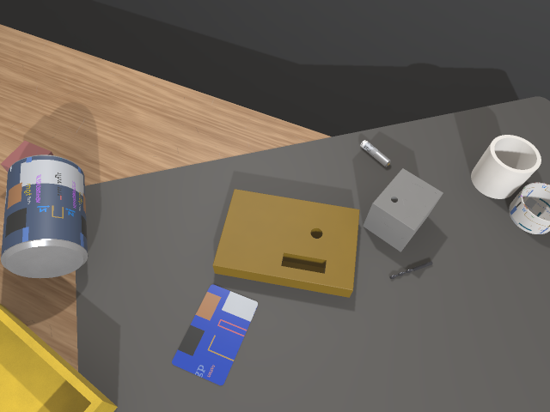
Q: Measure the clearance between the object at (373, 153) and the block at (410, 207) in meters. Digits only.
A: 0.037
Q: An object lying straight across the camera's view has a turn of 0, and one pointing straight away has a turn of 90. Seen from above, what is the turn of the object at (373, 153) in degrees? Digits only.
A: 50
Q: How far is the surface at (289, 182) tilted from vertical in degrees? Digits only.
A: 90
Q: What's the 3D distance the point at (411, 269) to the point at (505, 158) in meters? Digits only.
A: 0.198
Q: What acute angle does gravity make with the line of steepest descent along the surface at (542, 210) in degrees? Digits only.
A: 90
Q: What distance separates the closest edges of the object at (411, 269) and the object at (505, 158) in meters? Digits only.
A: 0.124
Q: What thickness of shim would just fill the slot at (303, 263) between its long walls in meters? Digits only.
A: 0.015
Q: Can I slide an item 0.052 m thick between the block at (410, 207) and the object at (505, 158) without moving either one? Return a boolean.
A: true
